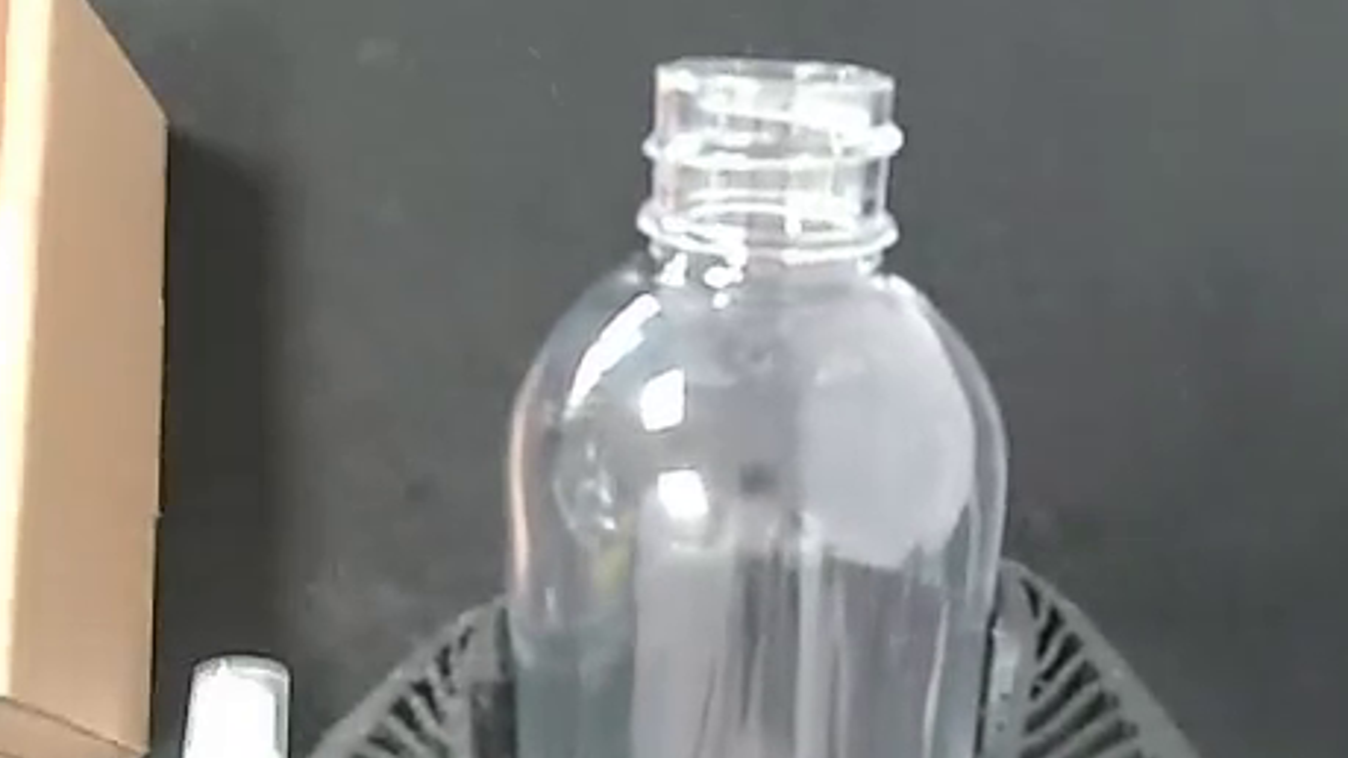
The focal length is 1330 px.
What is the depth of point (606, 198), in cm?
30.3
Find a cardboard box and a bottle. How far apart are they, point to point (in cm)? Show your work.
Cardboard box: at (22, 127), depth ≈ 25.4 cm
Bottle: at (759, 442), depth ≈ 10.2 cm
Difference across the image ≈ 15.7 cm
Depth difference = 25.4 - 10.2 = 15.2 cm
Total distance = √(difference across the image² + depth difference²) = √(15.7² + 15.2²) = 21.9 cm
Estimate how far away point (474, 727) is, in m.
0.105
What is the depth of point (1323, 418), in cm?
27.2
